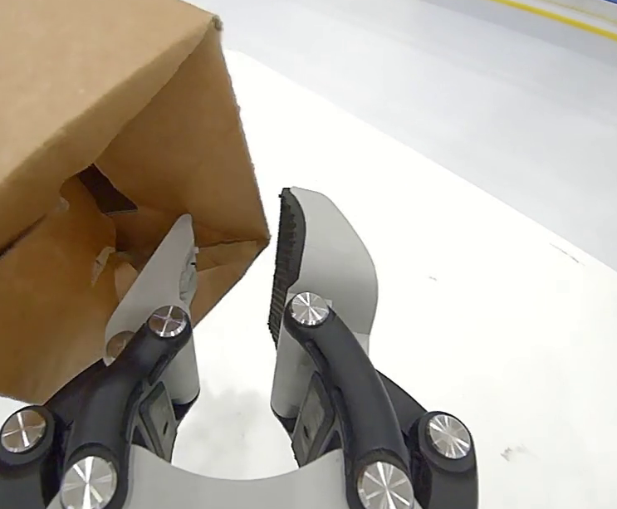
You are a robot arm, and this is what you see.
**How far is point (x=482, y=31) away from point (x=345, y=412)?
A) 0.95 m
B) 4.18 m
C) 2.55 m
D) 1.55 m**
C

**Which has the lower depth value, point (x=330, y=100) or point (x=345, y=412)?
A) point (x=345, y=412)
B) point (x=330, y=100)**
A

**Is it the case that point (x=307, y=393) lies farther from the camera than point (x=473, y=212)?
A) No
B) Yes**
A

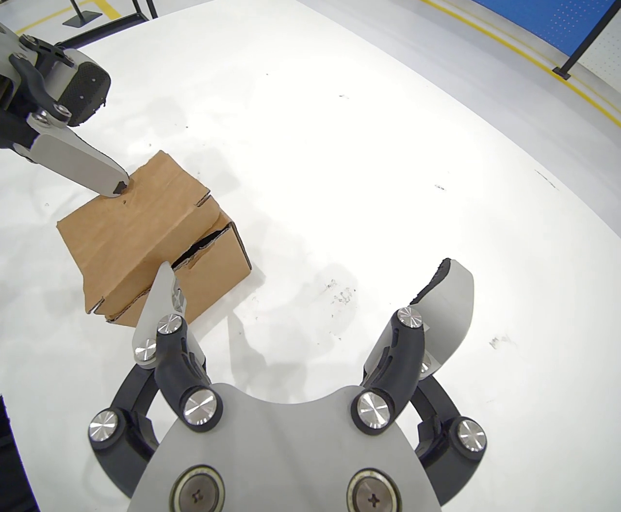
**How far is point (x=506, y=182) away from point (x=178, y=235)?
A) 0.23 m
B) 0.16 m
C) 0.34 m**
C

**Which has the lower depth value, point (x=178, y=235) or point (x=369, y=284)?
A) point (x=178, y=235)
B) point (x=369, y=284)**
A

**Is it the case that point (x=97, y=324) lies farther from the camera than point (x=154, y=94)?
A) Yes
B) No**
B

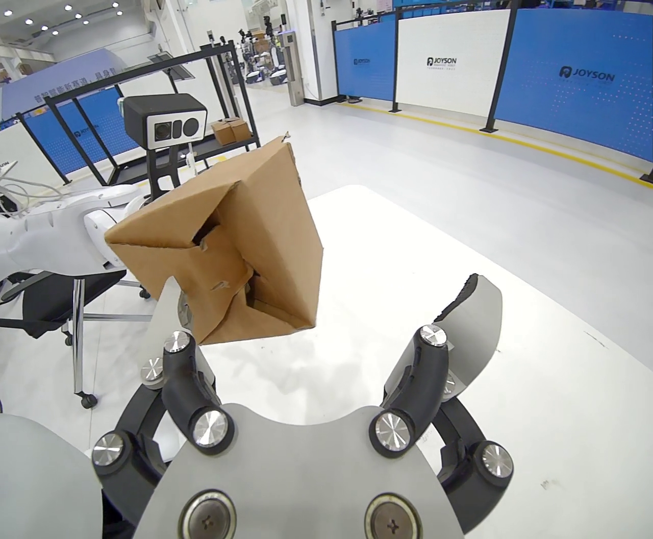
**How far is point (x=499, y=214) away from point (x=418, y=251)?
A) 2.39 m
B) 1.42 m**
B

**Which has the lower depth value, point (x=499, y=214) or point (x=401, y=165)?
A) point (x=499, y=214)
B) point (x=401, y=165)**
A

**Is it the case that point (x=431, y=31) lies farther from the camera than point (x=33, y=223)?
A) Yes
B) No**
A

